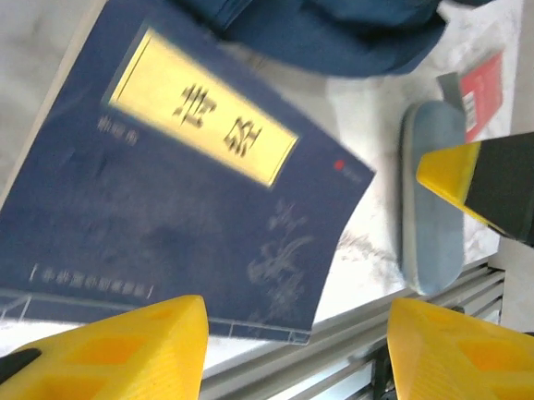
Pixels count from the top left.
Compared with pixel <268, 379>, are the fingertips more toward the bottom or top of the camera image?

top

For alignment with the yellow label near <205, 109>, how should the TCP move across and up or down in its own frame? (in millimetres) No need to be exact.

left by 42mm, up by 30mm

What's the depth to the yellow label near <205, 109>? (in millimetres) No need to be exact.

160mm

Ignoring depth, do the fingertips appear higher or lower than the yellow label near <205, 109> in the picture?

lower

